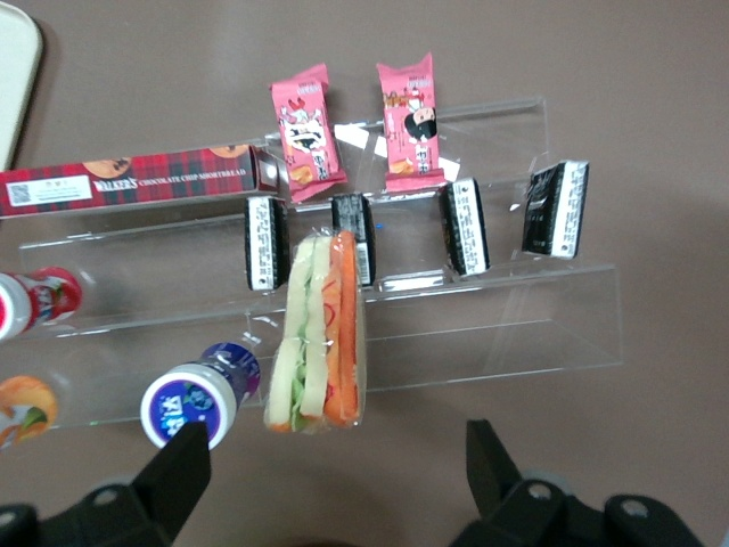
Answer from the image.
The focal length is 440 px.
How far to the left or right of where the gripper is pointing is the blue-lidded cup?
Left: 0.102 m

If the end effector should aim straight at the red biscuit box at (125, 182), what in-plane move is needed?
Left: 0.203 m, up: 0.103 m

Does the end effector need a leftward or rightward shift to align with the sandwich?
Left

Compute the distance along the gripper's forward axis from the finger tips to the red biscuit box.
0.238 m

